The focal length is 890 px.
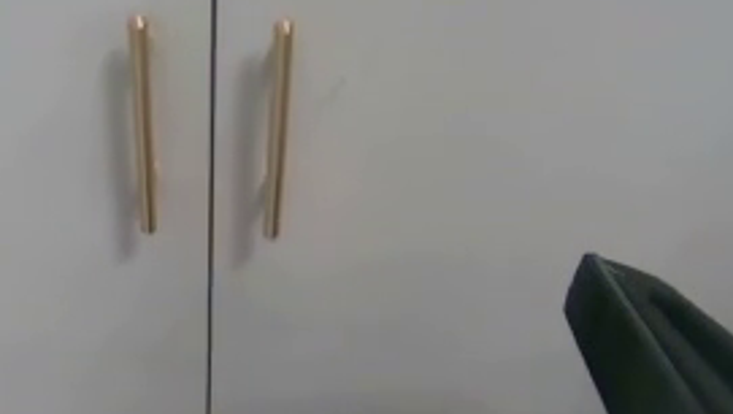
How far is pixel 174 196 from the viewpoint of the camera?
0.58 meters

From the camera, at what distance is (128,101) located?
1.748 ft

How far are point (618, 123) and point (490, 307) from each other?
0.16 meters

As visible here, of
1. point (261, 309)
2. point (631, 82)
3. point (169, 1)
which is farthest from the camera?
point (261, 309)

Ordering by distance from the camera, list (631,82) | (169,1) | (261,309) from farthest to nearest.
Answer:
(261,309), (631,82), (169,1)

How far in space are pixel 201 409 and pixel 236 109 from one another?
0.29m

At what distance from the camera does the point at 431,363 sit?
0.71m

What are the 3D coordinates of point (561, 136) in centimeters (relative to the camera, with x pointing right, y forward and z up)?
(11.4, 58.5, 4.1)

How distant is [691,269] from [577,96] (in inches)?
6.94

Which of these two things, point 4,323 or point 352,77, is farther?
point 4,323

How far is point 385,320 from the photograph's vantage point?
0.67 m

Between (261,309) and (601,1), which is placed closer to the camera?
(601,1)

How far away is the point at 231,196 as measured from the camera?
1.919 feet

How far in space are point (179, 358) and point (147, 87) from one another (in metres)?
0.26

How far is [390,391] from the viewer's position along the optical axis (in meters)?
0.72

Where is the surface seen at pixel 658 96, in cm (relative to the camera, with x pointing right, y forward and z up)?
(16.6, 57.6, 6.2)

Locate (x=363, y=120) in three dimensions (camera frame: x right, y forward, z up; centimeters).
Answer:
(-0.5, 56.1, 5.2)

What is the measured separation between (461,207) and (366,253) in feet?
0.23

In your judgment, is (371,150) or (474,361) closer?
(371,150)

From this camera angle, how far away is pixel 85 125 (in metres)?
0.54

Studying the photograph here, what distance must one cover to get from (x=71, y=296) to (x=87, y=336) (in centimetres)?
4.4

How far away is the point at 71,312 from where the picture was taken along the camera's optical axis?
0.63 meters

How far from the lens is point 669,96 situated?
0.58 metres
